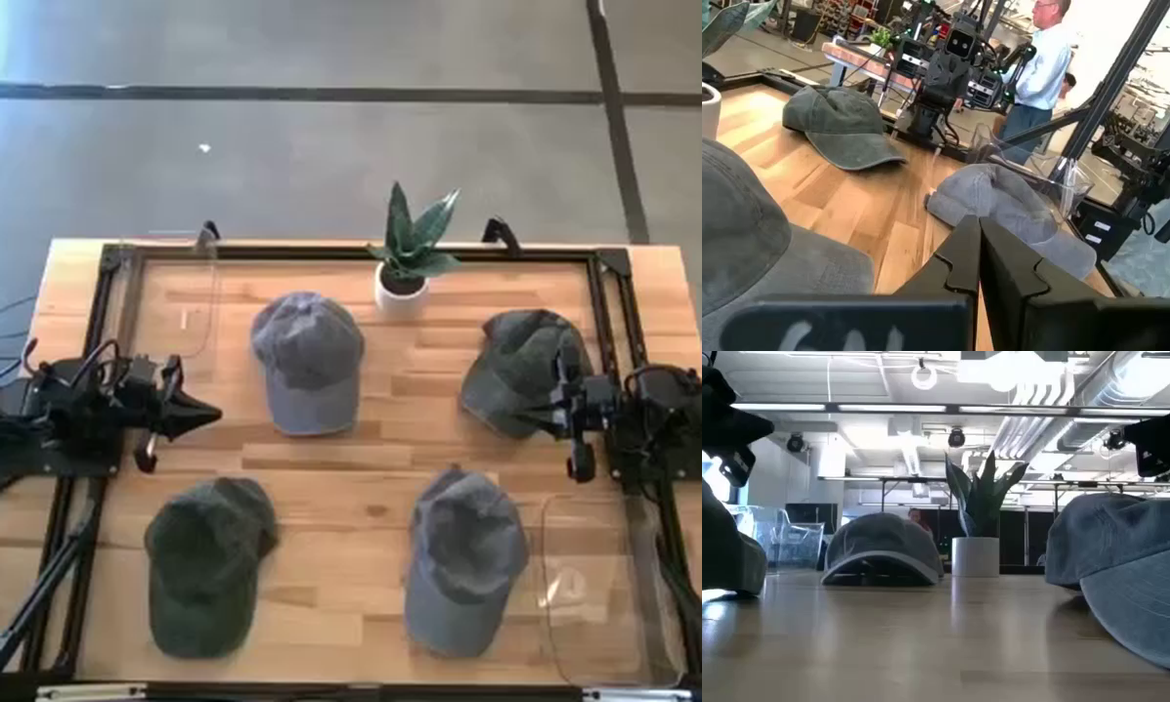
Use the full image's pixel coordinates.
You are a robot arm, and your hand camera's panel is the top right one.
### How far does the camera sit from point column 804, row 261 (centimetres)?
24.8 centimetres

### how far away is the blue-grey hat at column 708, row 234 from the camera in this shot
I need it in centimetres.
20.9 centimetres

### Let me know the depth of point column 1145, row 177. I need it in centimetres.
79.0 centimetres

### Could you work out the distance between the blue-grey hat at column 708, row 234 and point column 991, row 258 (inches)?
8.0 inches

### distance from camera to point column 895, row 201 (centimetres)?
46.6 centimetres

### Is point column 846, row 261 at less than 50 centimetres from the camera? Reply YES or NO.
YES

